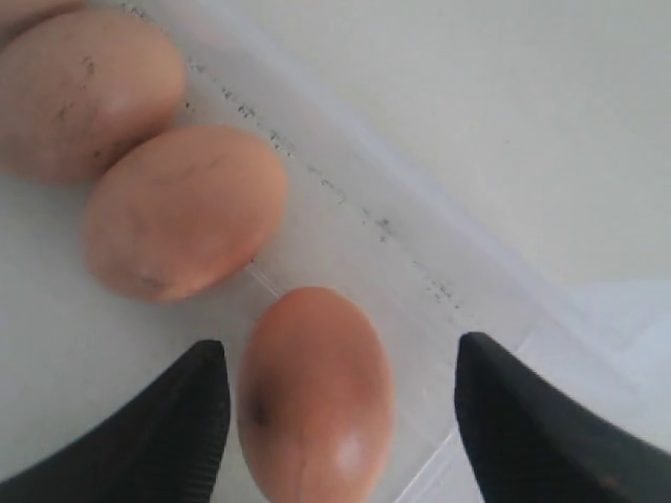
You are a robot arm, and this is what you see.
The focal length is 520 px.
1. teleop check: sideways distance from claw to the brown egg near <316, 392>? Use a full sentence.
The off-center distance of the brown egg near <316, 392> from the gripper centerline is 0.2 inches to the left.
